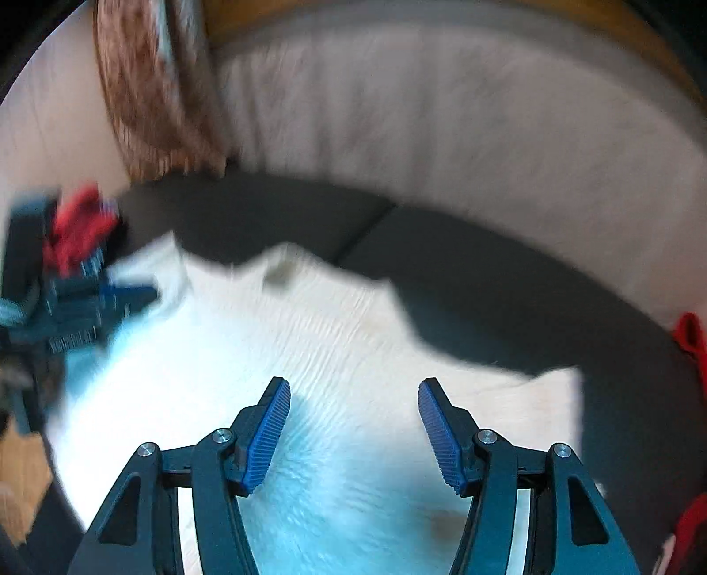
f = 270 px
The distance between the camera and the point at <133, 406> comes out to sixteen centimetres.
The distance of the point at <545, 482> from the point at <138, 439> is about twenty-four centimetres.
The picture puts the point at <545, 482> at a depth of six centimetres.
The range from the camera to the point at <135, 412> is fifteen centimetres.
